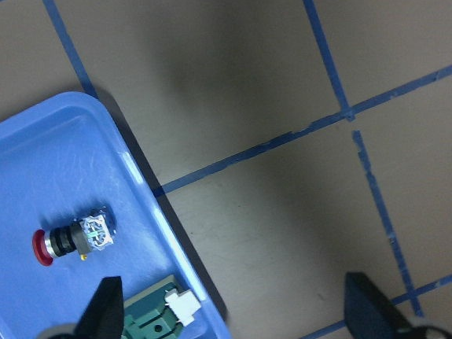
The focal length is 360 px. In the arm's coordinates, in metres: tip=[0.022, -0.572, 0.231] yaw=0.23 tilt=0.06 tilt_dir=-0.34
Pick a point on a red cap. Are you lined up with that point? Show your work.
Red cap: at (42, 254)
Where the gripper would land: (203, 172)
Error right in the picture ≈ -0.167 m
Error up in the picture ≈ -0.071 m
Picture right, in the arm's axes = (cos(yaw), sin(yaw)) = (cos(0.23), sin(0.23)) = (0.974, 0.228)
Picture up, in the arm's axes = (-sin(yaw), cos(yaw)) = (-0.228, 0.974)
Move = error right × picture right + error up × picture up = -0.167 × (0.974, 0.228) + (-0.071) × (-0.228, 0.974) = (-0.146, -0.107) m
New position = tip + move = (0.022, -0.572) + (-0.146, -0.107) = (-0.124, -0.679) m
Length of the move = √((-0.146)² + (-0.107)²) = 0.181 m
Lined up (within 0.02 m)? 0.181 ≥ 0.02, so no
